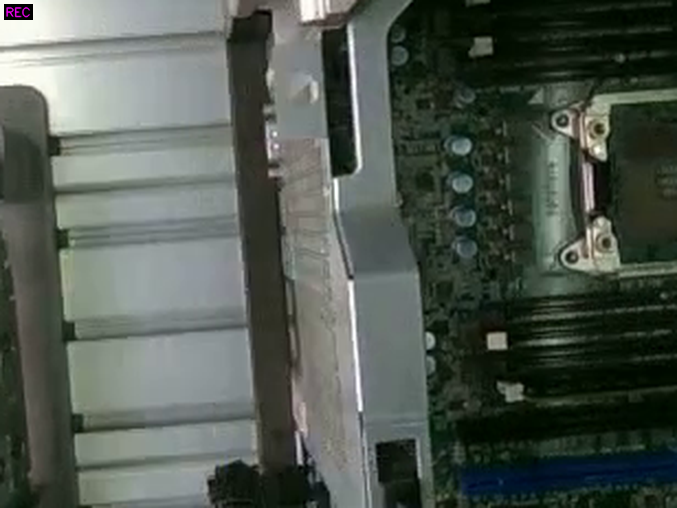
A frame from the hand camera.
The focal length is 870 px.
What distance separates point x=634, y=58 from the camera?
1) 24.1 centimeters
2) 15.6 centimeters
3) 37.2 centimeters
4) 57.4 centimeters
3) 37.2 centimeters

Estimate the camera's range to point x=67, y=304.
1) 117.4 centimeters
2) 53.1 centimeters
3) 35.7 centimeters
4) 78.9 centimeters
3) 35.7 centimeters

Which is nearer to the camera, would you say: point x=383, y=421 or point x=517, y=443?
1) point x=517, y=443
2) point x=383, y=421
2) point x=383, y=421

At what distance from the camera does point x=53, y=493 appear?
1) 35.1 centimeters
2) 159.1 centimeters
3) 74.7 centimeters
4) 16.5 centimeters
1) 35.1 centimeters

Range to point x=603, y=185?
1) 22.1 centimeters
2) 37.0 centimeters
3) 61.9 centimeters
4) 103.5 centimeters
2) 37.0 centimeters

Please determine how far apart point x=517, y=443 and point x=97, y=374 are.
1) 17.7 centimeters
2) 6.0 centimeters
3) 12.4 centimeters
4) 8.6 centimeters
1) 17.7 centimeters

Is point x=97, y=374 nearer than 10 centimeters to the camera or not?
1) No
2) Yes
1) No

